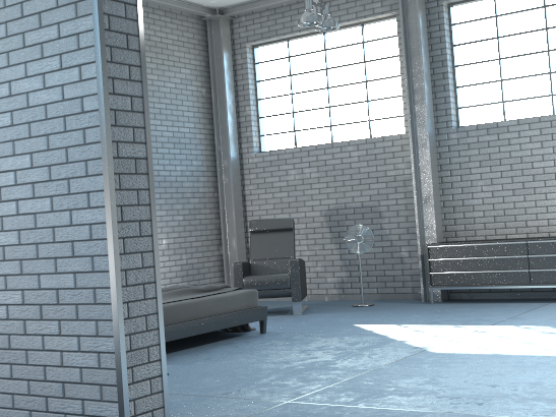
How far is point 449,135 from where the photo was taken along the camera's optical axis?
10.8 metres

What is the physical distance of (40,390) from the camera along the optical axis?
419 cm

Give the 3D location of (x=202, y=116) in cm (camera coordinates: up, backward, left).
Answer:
(125, -1216, 102)

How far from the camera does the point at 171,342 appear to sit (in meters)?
8.33

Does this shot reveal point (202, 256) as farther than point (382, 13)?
Yes

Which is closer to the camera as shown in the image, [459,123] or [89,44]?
[89,44]

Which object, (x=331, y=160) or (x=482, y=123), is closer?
(x=482, y=123)

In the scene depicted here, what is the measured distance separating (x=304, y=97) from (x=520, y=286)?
389 centimetres

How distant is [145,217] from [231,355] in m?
3.33

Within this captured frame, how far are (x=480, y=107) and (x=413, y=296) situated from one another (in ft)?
7.82

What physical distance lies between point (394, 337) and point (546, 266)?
2711 mm

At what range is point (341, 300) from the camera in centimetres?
1158

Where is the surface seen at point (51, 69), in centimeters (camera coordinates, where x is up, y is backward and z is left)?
(64, -410, 105)

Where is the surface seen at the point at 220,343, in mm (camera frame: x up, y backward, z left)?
(-1203, -8050, 519)

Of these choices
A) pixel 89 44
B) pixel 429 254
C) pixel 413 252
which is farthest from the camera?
pixel 413 252

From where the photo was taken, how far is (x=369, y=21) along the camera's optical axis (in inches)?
451

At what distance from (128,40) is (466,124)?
7.39 m

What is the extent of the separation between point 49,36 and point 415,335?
15.5 ft

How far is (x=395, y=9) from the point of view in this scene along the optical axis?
36.5 ft

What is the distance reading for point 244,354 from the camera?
7260 mm

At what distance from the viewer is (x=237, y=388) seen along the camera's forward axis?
5.77 metres

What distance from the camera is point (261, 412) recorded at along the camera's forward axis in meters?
4.98

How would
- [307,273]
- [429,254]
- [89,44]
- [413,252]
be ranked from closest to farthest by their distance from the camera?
1. [89,44]
2. [429,254]
3. [413,252]
4. [307,273]
